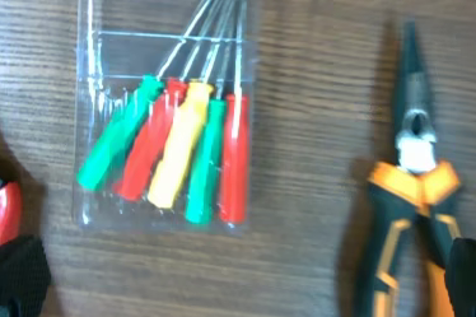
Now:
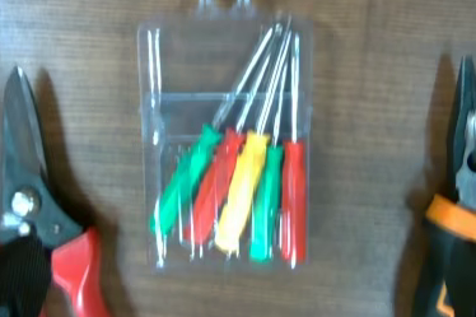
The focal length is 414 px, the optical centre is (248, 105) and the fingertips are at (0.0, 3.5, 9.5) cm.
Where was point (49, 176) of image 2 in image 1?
out of view
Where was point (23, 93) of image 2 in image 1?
out of view
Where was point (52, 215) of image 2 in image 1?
out of view
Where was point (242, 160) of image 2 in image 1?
[181, 112]
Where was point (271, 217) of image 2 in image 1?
[210, 175]
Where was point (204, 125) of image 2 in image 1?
[145, 73]
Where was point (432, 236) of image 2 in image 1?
[375, 199]
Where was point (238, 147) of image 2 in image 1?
[179, 97]
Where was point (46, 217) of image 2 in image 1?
out of view
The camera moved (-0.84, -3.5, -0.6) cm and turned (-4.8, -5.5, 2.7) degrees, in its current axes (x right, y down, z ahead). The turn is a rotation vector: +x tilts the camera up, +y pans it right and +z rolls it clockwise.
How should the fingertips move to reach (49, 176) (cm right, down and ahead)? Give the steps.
Match in image 1: out of view, so can't triangulate
Depth by eye: about 18.8 cm
Right of the camera = (x - centre x) * depth / focal length = (49 - 248) * 18.8 / 414 = -9.0 cm
Down from the camera = (y - centre y) * depth / focal length = (176 - 105) * 18.8 / 414 = 3.2 cm
From the fingertips = (right, down, depth) - fingertips = (-9.0, 3.2, 18.8) - (0.0, 3.5, 9.5) = (-9.0, -0.3, 9.3) cm
Between the fingers? no
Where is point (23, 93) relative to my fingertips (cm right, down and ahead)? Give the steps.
Match in image 1: out of view, so can't triangulate
Depth by eye: about 18.0 cm
Right of the camera = (x - centre x) * depth / focal length = (23 - 248) * 18.0 / 414 = -9.8 cm
Down from the camera = (y - centre y) * depth / focal length = (93 - 105) * 18.0 / 414 = -0.5 cm
From the fingertips = (right, down, depth) - fingertips = (-9.8, -0.5, 18.0) - (0.0, 3.5, 9.5) = (-9.8, -4.0, 8.5) cm
Between the fingers? no
